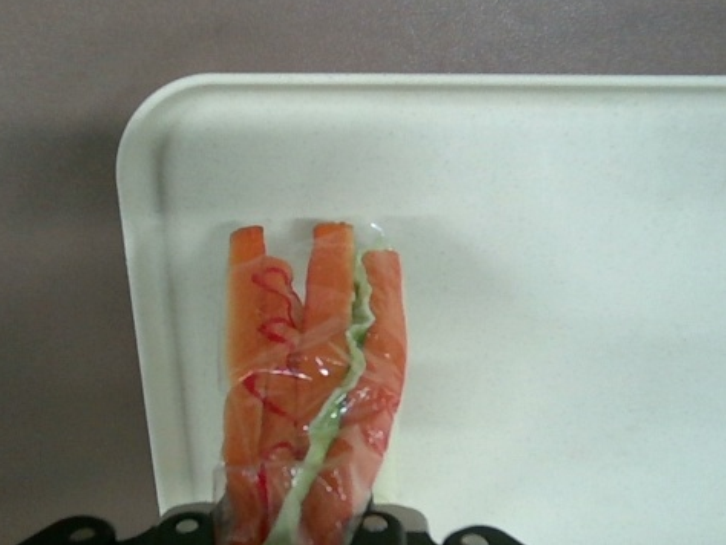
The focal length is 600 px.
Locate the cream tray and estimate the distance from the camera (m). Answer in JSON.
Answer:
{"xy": [598, 296], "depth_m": 0.219}

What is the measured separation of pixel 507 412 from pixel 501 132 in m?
0.11

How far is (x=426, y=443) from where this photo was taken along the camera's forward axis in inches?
9.28

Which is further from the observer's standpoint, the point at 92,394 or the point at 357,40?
the point at 92,394

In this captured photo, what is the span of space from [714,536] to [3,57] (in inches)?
12.98

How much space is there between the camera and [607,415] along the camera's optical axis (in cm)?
23.3

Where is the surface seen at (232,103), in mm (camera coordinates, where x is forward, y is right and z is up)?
(199, -44, 56)

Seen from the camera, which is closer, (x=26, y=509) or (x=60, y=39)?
(x=60, y=39)

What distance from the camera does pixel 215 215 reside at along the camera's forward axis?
209mm

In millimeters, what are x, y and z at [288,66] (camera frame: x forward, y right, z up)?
(196, -24, 68)

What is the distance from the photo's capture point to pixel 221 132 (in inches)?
7.93

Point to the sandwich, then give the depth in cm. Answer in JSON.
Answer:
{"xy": [307, 372], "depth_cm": 14.6}

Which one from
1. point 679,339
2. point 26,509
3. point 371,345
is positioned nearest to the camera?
point 371,345

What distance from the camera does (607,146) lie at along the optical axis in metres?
0.20

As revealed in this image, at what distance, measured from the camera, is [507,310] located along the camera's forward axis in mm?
220

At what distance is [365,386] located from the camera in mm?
144

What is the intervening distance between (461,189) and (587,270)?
55 millimetres

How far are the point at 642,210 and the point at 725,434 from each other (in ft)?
0.33

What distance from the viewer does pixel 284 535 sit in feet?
0.37
